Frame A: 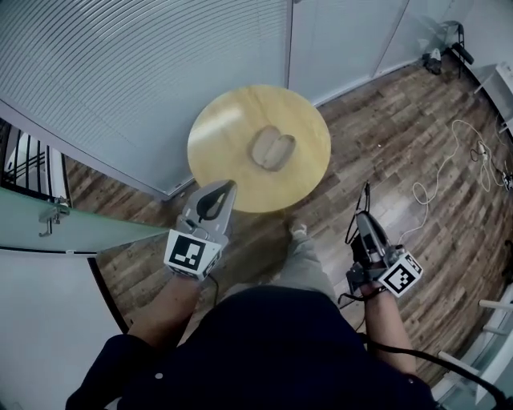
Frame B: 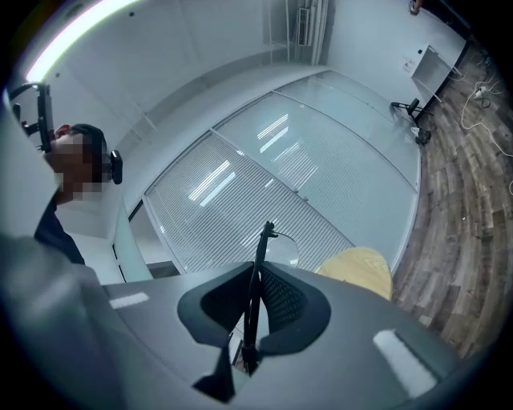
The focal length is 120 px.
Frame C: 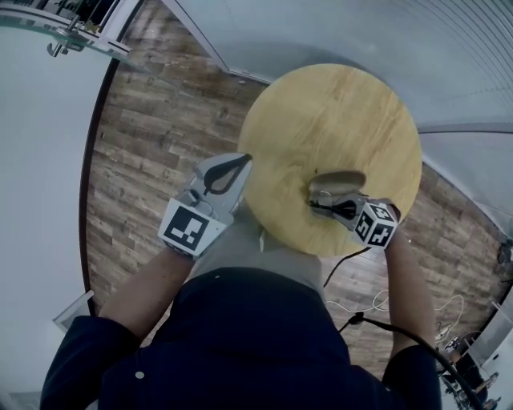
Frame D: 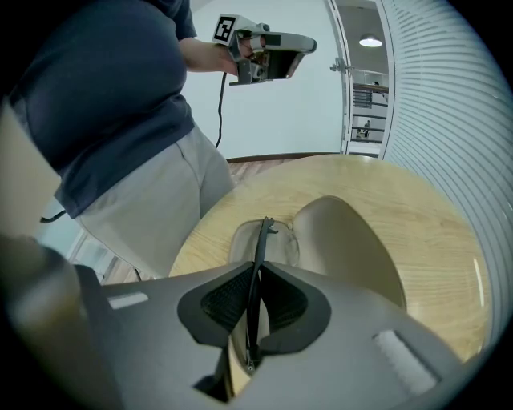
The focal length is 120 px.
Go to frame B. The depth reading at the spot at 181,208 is 107.2 cm.
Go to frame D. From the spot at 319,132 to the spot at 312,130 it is 8.5 cm.
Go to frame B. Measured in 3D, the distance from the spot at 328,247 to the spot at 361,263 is 41.0 cm.
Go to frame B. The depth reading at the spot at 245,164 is 110.1 cm.
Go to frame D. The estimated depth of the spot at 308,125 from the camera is 130.1 cm.
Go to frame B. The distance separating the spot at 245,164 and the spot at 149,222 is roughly 126.8 cm.
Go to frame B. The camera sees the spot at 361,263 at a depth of 41.1 cm.
